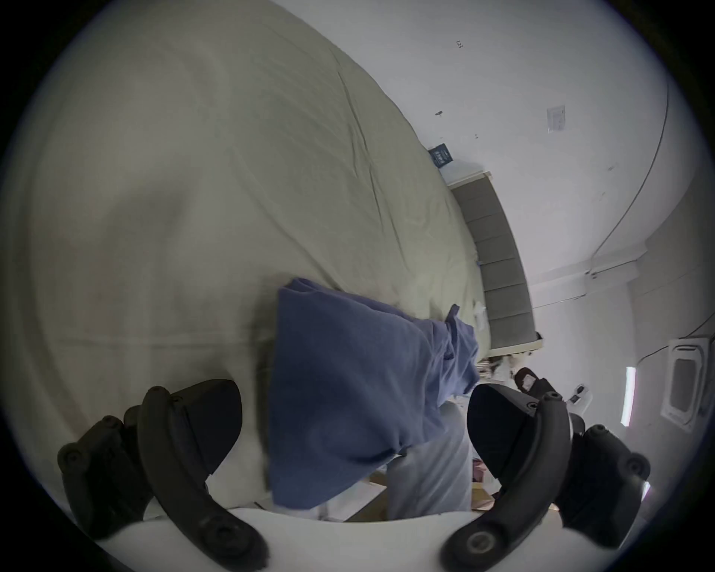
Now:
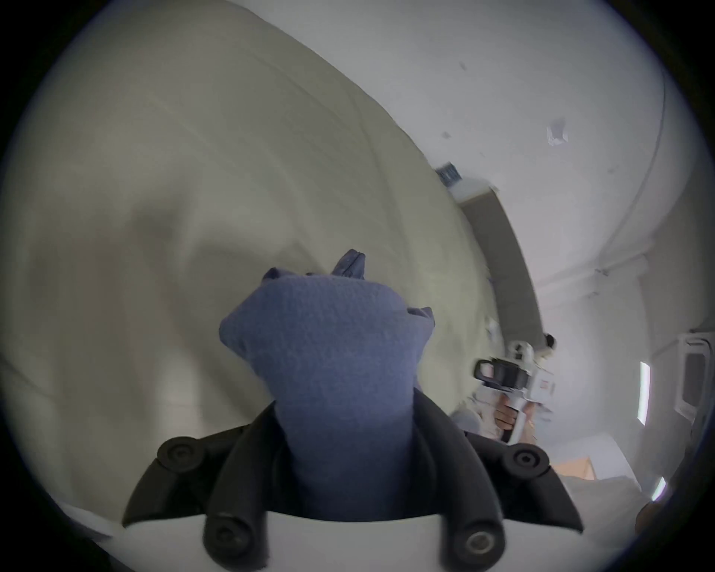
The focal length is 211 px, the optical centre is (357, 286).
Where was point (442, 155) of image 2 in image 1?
[434, 135]
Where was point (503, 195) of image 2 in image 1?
[496, 181]
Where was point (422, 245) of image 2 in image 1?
[390, 175]
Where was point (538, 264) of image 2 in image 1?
[530, 258]
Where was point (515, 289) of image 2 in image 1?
[505, 276]
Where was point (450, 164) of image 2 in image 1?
[444, 146]
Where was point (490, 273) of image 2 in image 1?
[479, 258]
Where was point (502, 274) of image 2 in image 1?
[492, 260]
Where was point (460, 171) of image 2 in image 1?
[452, 153]
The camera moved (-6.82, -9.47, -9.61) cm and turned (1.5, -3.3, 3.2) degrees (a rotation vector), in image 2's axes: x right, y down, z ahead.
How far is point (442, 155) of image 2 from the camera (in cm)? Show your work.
In image 1: (434, 135)
Lens distortion: too large to triangulate
Depth by eye ≈ 106.9 cm
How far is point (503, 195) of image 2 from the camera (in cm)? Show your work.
In image 1: (496, 181)
Lens distortion: too large to triangulate
Depth by eye ≈ 139.6 cm
